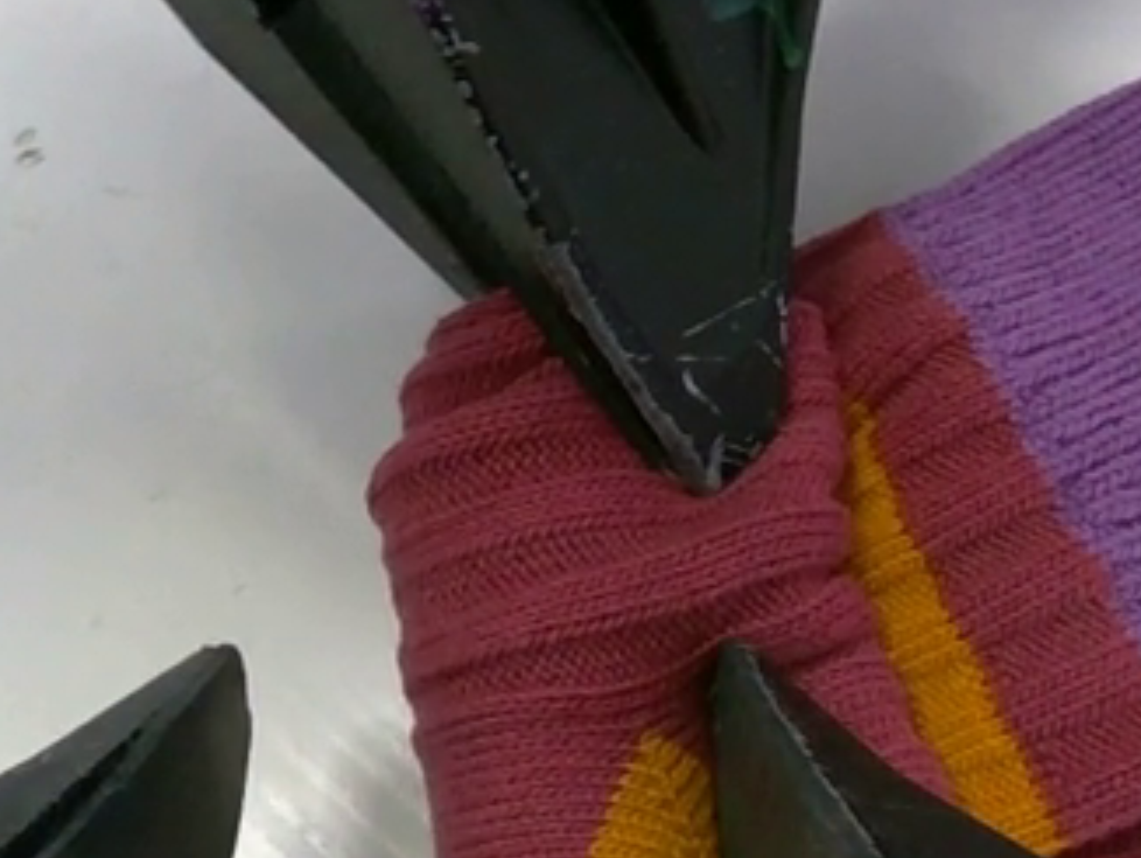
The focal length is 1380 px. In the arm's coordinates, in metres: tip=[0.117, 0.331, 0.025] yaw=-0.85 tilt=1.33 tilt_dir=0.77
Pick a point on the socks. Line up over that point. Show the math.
Socks: pixel (1020, 530)
Spot straight below the gripper: (473, 689)
Offset right in the image ≈ 0.060 m
Offset up in the image ≈ 0.015 m
Image right, in the arm's axes = (cos(yaw), sin(yaw)) = (cos(-0.85), sin(-0.85)) = (0.660, -0.751)
Image up, in the arm's axes = (-sin(yaw), cos(yaw)) = (0.751, 0.660)
Move = offset right × image right + offset up × image up = 0.060 × (0.660, -0.751) + 0.015 × (0.751, 0.660) = (0.051, -0.035) m
Goal = tip + move = (0.117, 0.331) + (0.051, -0.035) = (0.168, 0.296) m
Length of the move = √(0.051² + (-0.035)²) = 0.062 m
Lined up before moving (within 0.02 m)? 0.062 ≥ 0.02, so no
